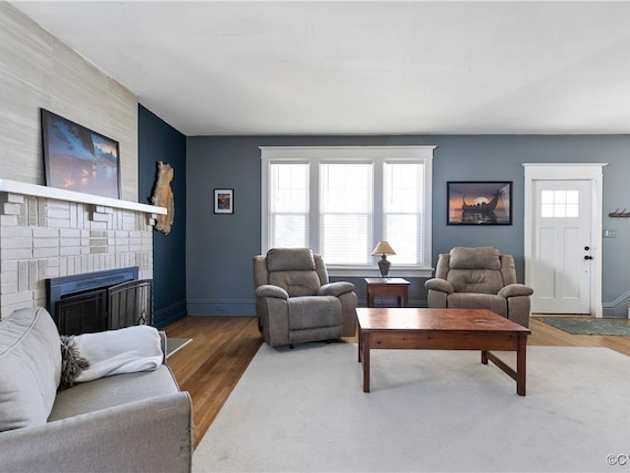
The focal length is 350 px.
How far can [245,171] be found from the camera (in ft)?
16.4

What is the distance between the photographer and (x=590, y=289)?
474cm

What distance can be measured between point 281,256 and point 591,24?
10.6 ft

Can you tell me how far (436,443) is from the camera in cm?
181

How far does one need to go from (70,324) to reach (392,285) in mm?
3100

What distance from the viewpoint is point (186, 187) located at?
503 centimetres

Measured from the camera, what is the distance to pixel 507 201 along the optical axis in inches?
187

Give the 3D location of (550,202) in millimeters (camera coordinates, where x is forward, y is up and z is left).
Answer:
(4764, 480, -3292)

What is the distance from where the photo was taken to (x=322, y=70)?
2.90 metres

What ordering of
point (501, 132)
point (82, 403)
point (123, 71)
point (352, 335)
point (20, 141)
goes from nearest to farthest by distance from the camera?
point (82, 403)
point (20, 141)
point (123, 71)
point (352, 335)
point (501, 132)

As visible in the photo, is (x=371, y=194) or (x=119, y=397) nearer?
(x=119, y=397)

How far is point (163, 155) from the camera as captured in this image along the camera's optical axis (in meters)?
4.35

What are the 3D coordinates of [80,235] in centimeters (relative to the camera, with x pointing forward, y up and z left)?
(257, 1, 172)

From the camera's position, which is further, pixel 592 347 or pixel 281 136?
pixel 281 136

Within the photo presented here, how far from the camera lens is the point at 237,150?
16.4 feet

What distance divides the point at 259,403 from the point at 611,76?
155 inches

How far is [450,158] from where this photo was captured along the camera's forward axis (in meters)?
4.83

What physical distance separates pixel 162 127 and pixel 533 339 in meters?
4.92

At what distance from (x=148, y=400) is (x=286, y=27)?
2.27 metres

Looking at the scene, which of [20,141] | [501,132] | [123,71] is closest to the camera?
[20,141]

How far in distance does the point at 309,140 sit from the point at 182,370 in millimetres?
3380

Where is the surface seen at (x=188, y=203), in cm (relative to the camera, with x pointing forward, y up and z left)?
(503, 48, 182)
